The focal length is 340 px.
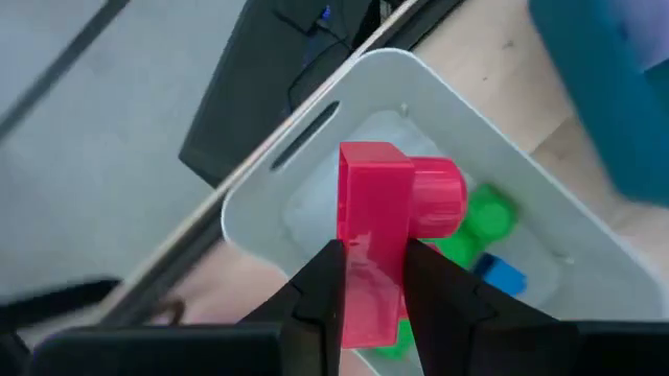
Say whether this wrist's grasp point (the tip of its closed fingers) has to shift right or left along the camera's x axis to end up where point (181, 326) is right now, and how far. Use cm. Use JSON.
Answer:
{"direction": "left", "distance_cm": 2.7}

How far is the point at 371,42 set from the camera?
22.8 centimetres

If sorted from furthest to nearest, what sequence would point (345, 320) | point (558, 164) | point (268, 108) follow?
1. point (268, 108)
2. point (558, 164)
3. point (345, 320)

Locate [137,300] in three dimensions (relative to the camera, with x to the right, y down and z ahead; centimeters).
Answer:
(-14.1, 7.7, 23.8)

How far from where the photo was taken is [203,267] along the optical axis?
0.260 metres

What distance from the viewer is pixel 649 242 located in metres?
0.217

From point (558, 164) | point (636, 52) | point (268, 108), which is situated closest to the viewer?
point (636, 52)

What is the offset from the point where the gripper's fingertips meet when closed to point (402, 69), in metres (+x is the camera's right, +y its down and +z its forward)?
(0.024, -0.083, 0.068)

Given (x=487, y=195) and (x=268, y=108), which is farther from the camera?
(x=268, y=108)

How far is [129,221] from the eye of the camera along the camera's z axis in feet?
3.830

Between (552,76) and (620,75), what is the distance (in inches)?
2.43

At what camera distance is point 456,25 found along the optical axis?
242 millimetres

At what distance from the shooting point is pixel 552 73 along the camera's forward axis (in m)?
0.233

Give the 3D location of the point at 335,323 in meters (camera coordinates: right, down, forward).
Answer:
(0.000, 0.029, 0.074)

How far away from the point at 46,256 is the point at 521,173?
1.562 meters

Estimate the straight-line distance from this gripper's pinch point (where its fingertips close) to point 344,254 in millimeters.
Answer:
18

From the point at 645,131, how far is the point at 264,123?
568 millimetres

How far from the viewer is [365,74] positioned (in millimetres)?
179

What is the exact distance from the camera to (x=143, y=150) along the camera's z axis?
1.171 meters

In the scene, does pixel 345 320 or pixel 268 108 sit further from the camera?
pixel 268 108

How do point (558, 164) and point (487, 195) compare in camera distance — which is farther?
point (558, 164)

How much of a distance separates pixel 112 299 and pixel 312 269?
22.8 cm

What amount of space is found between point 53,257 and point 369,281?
152.7 centimetres

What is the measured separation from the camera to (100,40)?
1214mm

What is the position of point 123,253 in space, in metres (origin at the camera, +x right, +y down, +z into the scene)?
(-0.740, 0.215, 1.165)

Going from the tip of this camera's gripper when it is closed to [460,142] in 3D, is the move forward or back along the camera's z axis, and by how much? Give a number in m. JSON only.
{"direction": "forward", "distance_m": 0.093}

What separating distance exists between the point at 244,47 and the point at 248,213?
577 mm
